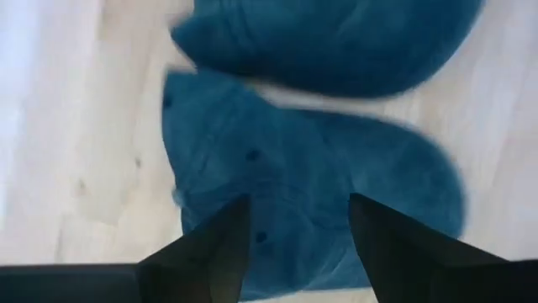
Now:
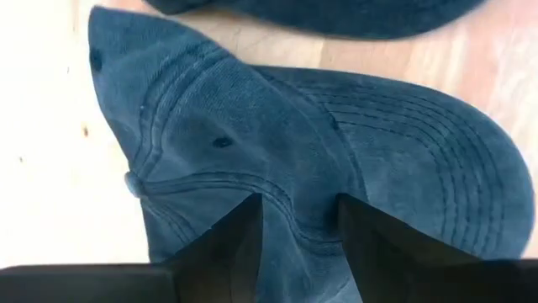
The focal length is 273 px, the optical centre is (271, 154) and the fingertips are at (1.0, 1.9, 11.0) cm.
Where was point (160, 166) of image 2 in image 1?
[203, 178]
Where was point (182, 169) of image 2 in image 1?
[220, 180]
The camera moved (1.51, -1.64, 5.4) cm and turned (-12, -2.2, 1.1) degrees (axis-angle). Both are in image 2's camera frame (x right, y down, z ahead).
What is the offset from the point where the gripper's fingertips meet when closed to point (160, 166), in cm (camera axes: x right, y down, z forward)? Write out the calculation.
Match in image 1: (203, 178)
Lens distortion: small
Corrected for the turn = (203, 178) rotated by (12, 2.2, -1.1) degrees = (214, 122)
Shift in x = 214 - 160 = 54 px
Pixels from centre = 214 - 271 = -57 px
Depth = (focal length · move right - pixels from centre · move ahead) / shift = (273 · 1.51 - (-57) · 5.4) / 54 = (412.23 - (-307.8)) / 54 = 720.03 / 54 = 13.3 cm
Right of the camera = (x - centre x) · depth / focal length = (160 - 271) · 13.3 / 273 = -5.4 cm
Down from the camera = (y - centre y) · depth / focal length = (166 - 154) · 13.3 / 273 = 0.6 cm
Offset = (right, down, depth) - fingertips = (-5.4, 0.6, 13.3) - (1.0, 1.9, 11.0) = (-6.4, -1.3, 2.3) cm
Between the fingers? no
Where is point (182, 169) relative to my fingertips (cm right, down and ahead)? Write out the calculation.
Match in image 1: (220, 180)
Lens distortion: small
Corrected for the turn = (220, 180) rotated by (12, 2.2, -1.1) degrees = (231, 123)
Shift in x = 231 - 182 = 49 px
Pixels from centre = 231 - 271 = -40 px
Depth = (focal length · move right - pixels from centre · move ahead) / shift = (273 · 1.51 - (-40) · 5.4) / 49 = (412.23 - (-216)) / 49 = 628.23 / 49 = 12.8 cm
Right of the camera = (x - centre x) · depth / focal length = (182 - 271) · 12.8 / 273 = -4.2 cm
Down from the camera = (y - centre y) · depth / focal length = (169 - 154) · 12.8 / 273 = 0.7 cm
Offset = (right, down, depth) - fingertips = (-4.2, 0.7, 12.8) - (1.0, 1.9, 11.0) = (-5.2, -1.2, 1.8) cm
Between the fingers? no
